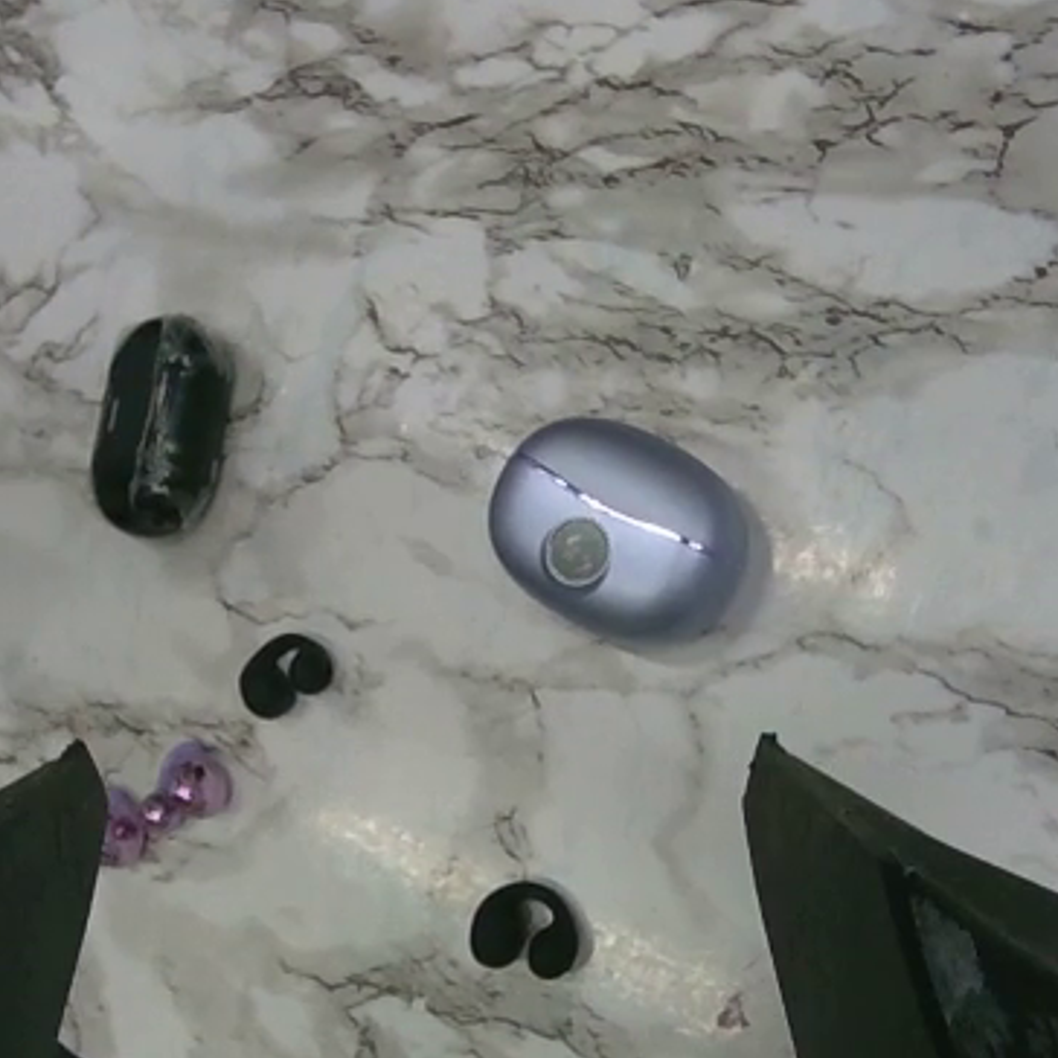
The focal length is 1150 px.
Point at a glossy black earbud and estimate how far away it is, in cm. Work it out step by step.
Pixel: (289, 667)
Edge pixels: (241, 698), (324, 649)
Span in the image = √((324 − 241)² + (698 − 649)²) = 96 px
Physical span ≈ 2.7 cm
Distance from the camera = focal length × physical span ÷ span in the image = 1150 × 2.7 ÷ 96 = 32.3 cm
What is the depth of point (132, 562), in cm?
36.1
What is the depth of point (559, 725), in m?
0.29
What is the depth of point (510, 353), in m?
0.31
